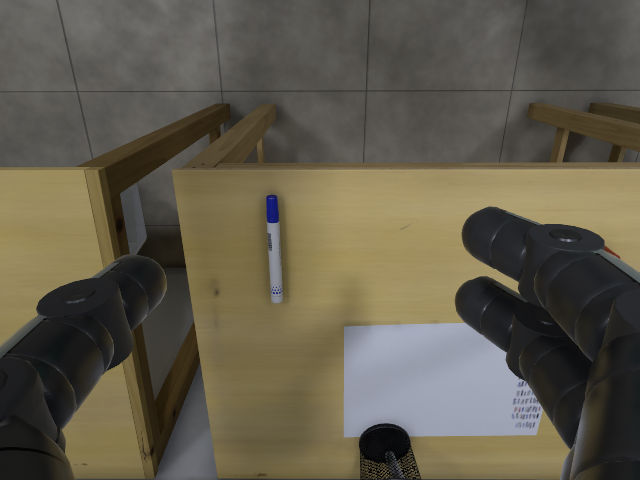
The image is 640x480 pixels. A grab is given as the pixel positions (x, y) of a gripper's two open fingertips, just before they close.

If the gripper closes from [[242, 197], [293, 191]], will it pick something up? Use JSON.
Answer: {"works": false, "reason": "off_balance"}

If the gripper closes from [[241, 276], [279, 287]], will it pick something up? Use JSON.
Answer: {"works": false, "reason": "finger_hits_object"}

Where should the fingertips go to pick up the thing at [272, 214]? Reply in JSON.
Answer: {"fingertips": [[260, 249], [290, 248]]}

